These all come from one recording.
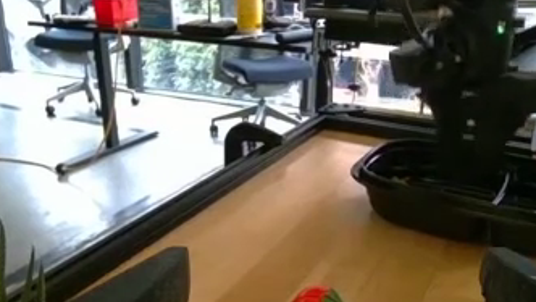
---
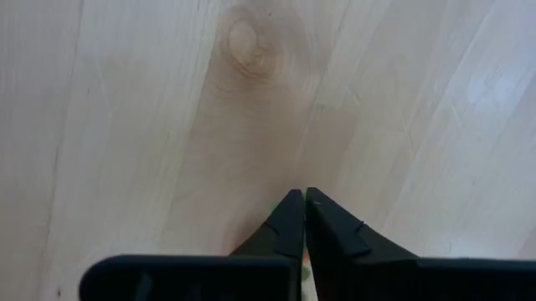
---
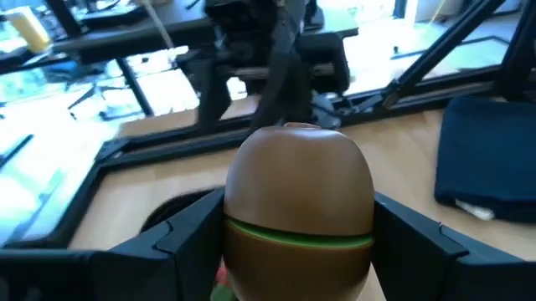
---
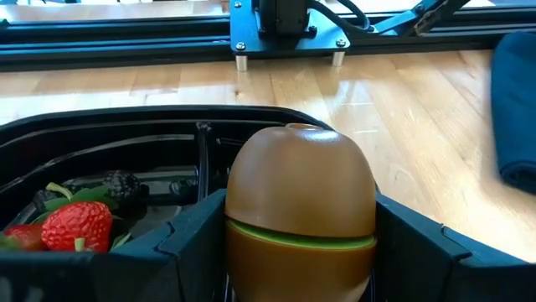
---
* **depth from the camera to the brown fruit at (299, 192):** 79 mm
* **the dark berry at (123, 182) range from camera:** 177 mm
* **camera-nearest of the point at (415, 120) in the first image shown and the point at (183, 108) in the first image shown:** the point at (415, 120) in the first image shown
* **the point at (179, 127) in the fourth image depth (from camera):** 178 mm
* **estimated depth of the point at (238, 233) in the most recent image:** 82 mm
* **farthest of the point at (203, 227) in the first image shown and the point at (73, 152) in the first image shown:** the point at (73, 152) in the first image shown
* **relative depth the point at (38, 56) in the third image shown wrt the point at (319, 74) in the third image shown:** 1200 mm
